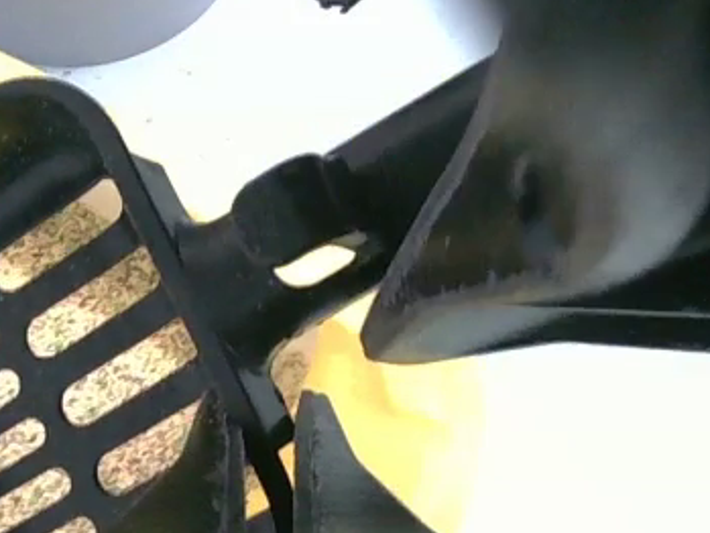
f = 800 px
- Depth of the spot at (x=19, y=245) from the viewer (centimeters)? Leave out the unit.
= 16.1
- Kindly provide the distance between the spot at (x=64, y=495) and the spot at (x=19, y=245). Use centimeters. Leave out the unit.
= 5.3
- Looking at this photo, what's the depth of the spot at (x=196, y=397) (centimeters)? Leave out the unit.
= 15.6
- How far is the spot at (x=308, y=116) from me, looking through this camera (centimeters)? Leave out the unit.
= 45.9
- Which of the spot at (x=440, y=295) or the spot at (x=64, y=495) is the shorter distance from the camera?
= spot at (x=440, y=295)
